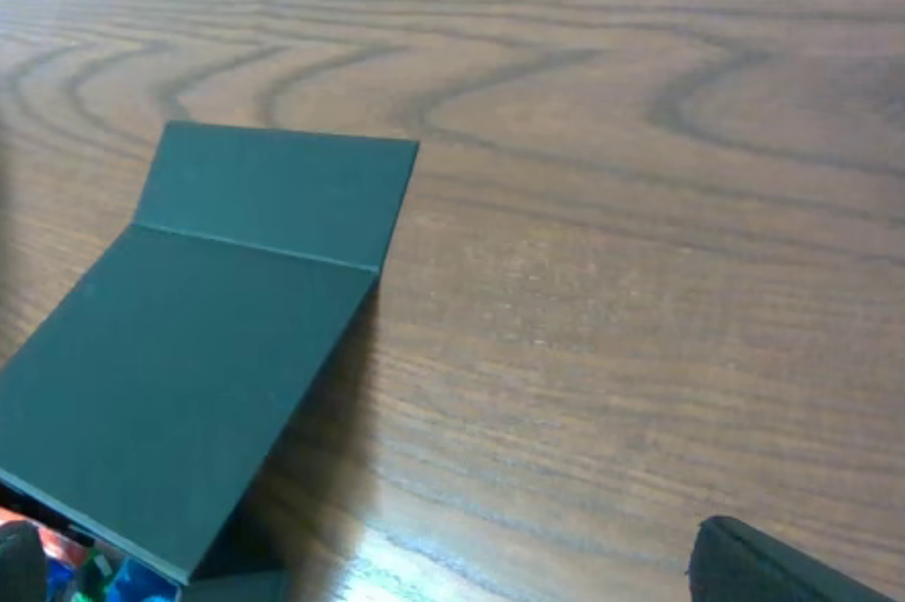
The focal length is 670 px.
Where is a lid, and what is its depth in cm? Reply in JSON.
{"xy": [127, 421], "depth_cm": 34.7}
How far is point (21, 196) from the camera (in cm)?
53.2
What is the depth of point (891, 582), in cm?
23.9
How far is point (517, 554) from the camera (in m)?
0.300
